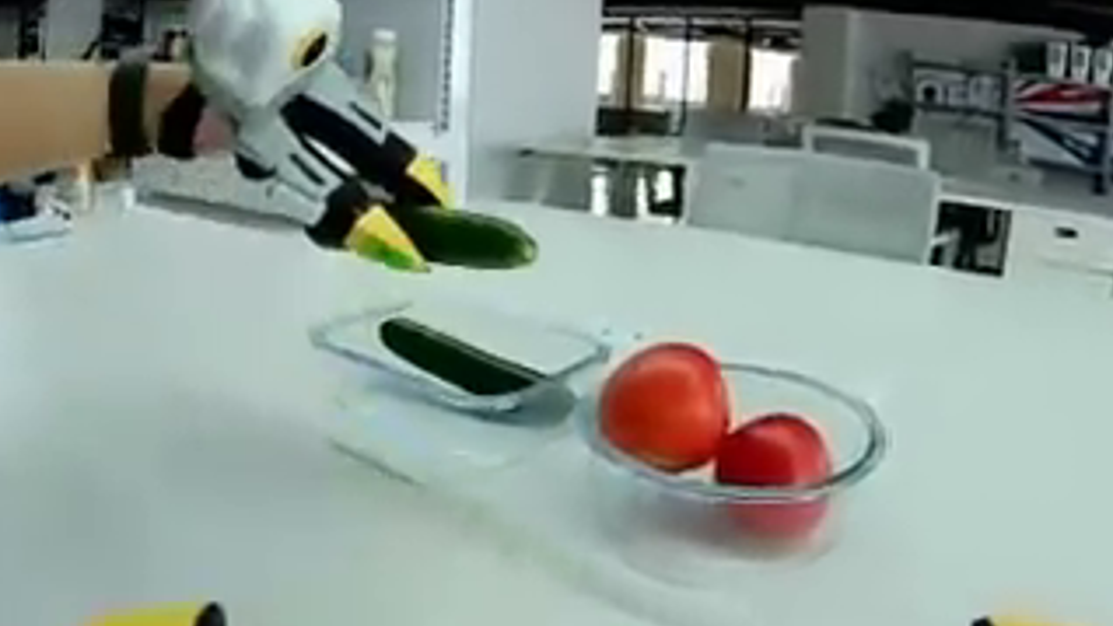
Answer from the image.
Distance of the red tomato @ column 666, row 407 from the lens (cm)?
37.6 cm
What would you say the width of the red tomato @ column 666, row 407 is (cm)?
6.7 cm
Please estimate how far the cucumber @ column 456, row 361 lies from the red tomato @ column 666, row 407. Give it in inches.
8.1 in
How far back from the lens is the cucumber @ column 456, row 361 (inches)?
20.8 in
